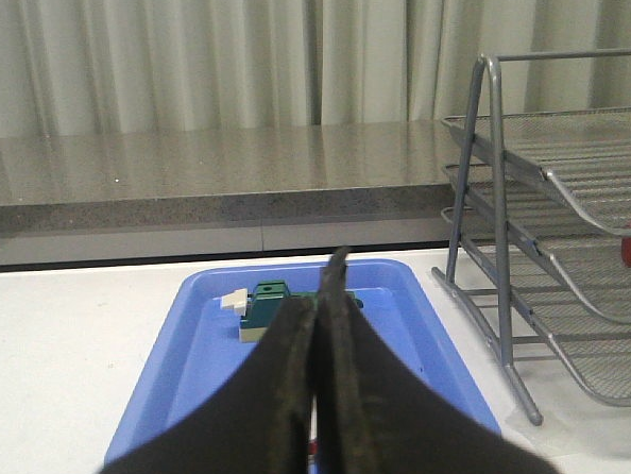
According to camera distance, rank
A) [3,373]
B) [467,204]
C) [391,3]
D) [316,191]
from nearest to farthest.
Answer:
[3,373] < [467,204] < [316,191] < [391,3]

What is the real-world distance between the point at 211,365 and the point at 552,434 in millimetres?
288

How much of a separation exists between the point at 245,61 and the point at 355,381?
1.188 metres

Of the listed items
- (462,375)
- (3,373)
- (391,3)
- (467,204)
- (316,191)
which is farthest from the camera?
(391,3)

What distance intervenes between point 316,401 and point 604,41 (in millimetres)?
1404

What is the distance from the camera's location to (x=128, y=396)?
0.459 meters

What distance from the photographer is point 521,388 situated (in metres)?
0.424

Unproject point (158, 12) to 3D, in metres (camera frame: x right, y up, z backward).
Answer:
(-0.353, 0.506, -1.155)

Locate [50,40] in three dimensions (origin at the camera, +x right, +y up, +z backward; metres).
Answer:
(-0.590, 0.436, -1.147)

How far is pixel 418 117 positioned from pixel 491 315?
0.792 metres

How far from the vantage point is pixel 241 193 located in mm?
704

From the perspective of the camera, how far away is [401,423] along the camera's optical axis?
0.228 feet

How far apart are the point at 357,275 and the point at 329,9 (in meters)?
0.770

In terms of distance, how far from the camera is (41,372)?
498mm

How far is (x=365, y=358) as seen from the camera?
0.287ft

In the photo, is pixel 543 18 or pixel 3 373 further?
pixel 543 18

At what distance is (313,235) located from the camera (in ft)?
2.428

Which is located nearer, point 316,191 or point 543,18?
point 316,191

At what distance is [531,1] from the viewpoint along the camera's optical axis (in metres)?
1.150

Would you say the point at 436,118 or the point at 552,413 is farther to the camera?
the point at 436,118

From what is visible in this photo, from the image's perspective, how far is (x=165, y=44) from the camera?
1174 millimetres

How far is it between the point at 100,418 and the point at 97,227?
1.124 ft

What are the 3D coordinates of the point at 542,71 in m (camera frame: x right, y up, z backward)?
(0.556, 0.406, -1.268)
